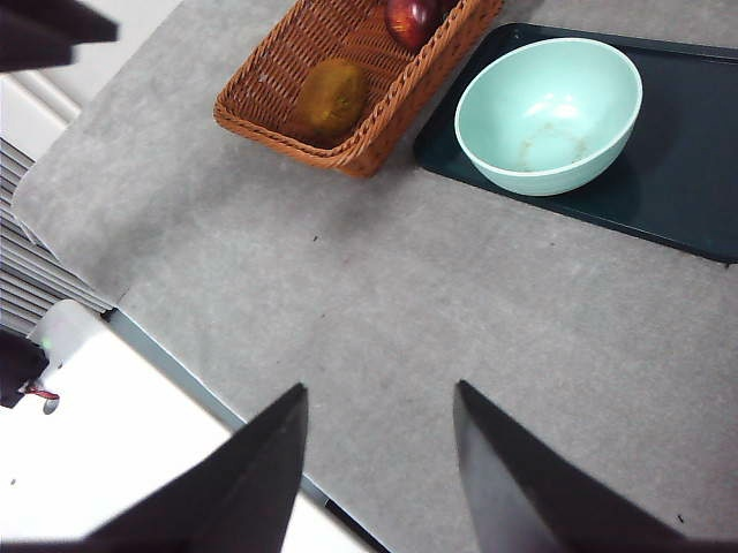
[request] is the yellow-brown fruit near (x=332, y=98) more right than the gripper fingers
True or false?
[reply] False.
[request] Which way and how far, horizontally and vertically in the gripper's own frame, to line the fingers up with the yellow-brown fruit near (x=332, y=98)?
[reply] Left 3.9 centimetres; up 5.2 centimetres.
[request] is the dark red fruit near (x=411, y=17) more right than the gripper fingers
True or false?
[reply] True.
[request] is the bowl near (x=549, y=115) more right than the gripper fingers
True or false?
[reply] True.
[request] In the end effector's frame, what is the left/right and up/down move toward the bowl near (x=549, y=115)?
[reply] Right 13.1 centimetres; up 4.1 centimetres.
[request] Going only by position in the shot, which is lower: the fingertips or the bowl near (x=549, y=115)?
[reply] The fingertips.
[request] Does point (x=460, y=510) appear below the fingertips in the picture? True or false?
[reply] True.
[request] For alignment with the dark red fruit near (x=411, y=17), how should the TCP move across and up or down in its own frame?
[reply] Right 2.8 centimetres; up 11.6 centimetres.
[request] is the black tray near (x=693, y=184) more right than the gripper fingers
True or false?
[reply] True.
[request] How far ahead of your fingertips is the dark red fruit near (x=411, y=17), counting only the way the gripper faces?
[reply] About 38.8 centimetres.
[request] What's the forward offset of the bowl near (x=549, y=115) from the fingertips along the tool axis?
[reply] About 31.5 centimetres.
